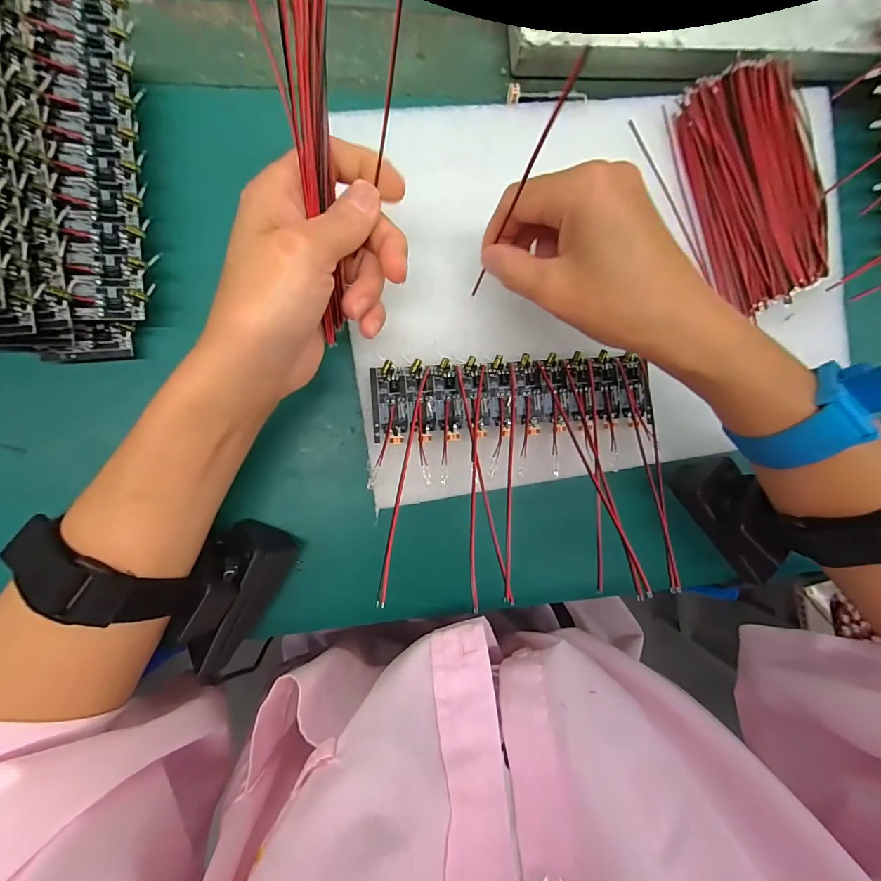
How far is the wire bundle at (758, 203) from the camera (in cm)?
23.8
